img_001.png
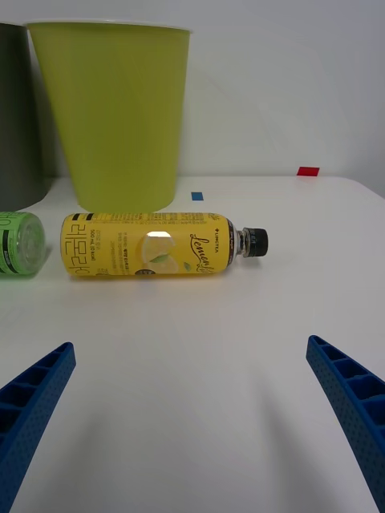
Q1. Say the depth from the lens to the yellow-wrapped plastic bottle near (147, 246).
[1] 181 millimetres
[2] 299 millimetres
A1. 2

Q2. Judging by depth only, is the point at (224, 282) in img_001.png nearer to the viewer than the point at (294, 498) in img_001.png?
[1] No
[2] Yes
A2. 1

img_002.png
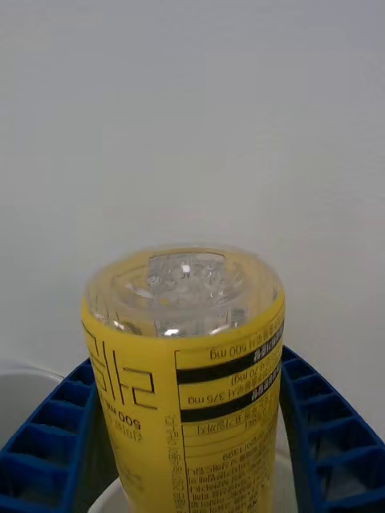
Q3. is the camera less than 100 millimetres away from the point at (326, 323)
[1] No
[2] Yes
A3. 1

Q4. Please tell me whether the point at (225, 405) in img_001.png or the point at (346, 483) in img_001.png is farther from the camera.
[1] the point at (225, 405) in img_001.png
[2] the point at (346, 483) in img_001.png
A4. 1

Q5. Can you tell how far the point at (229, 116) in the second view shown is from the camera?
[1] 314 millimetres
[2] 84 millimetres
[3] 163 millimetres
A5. 3

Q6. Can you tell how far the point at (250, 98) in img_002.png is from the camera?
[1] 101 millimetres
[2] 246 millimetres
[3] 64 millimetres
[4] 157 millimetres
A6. 4

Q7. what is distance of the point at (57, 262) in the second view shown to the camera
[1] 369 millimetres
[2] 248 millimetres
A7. 2

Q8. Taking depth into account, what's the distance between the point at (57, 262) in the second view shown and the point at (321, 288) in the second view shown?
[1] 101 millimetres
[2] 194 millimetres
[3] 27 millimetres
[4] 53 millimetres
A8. 2

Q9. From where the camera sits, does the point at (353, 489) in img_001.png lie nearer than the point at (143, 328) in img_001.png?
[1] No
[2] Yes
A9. 2

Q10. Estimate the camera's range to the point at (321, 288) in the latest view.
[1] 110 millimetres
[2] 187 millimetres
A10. 2

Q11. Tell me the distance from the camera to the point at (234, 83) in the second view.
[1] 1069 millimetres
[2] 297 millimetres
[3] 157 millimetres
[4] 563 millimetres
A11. 3

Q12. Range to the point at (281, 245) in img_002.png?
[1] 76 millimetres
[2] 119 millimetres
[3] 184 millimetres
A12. 3

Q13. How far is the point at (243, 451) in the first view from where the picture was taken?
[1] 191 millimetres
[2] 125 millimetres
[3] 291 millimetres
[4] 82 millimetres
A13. 1

